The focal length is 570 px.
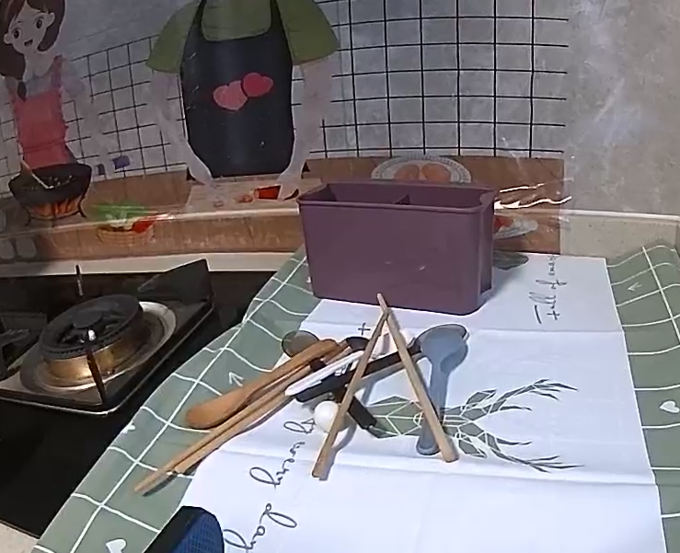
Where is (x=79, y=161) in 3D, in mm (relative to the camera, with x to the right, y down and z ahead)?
(-414, -185, 814)

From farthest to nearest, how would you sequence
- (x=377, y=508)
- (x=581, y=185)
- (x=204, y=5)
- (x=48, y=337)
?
(x=204, y=5) → (x=581, y=185) → (x=48, y=337) → (x=377, y=508)

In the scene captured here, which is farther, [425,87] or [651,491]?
[425,87]

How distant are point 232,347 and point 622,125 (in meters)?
0.465

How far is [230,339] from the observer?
1.637 feet

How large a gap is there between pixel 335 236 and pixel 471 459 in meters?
0.281

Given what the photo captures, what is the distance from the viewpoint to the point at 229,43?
666 mm

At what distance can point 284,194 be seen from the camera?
2.382 feet

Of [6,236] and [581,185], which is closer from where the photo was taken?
[581,185]

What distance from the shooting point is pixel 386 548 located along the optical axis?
0.935 ft

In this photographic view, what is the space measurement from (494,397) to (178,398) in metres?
0.248

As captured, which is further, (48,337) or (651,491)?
(48,337)

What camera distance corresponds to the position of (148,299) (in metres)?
0.641

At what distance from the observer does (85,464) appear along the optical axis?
387mm

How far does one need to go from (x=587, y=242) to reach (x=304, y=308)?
1.073ft

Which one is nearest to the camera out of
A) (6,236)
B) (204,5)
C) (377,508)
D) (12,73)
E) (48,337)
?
(377,508)

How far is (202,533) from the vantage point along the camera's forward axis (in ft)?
0.326

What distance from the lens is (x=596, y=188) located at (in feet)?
1.940

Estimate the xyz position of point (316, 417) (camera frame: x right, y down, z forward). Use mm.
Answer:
(-19, 100, 398)

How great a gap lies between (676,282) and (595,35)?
0.913 ft

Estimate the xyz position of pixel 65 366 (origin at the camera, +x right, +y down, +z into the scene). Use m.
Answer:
(-0.269, 0.077, 0.498)

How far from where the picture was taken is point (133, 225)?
811mm

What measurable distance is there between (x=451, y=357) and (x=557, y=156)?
0.286 m
